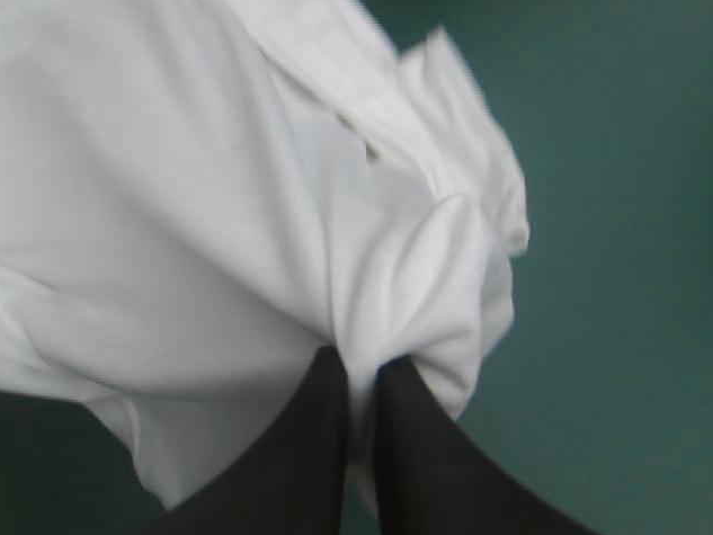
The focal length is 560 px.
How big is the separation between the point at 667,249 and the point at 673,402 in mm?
92

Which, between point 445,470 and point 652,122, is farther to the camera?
point 652,122

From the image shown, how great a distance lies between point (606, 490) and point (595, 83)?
253mm

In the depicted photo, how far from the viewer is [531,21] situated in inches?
14.94

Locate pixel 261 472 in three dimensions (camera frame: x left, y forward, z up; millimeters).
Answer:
(12, 74, -27)

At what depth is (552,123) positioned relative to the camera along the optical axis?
14.39 inches

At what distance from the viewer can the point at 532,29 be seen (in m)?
0.378

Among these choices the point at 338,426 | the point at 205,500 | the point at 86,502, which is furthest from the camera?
the point at 86,502

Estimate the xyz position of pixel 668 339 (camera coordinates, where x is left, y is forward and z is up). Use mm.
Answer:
(-186, 339, -43)

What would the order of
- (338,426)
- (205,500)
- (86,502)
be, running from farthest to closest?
(86,502) → (338,426) → (205,500)

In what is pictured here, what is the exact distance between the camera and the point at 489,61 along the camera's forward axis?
0.374m

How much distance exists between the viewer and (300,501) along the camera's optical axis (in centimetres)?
6.7

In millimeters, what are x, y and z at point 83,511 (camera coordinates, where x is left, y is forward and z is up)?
(150, 315, -134)

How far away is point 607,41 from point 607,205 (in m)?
0.117

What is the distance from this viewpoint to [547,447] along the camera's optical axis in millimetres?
326

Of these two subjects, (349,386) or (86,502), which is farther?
(86,502)

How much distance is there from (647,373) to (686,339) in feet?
0.107

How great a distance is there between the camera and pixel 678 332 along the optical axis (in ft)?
1.113

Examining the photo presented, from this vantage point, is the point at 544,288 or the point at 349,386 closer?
the point at 349,386

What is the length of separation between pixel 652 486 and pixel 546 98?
24.3 cm

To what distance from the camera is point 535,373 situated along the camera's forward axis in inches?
13.17

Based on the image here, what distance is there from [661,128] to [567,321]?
0.475 feet

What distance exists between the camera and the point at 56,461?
322mm
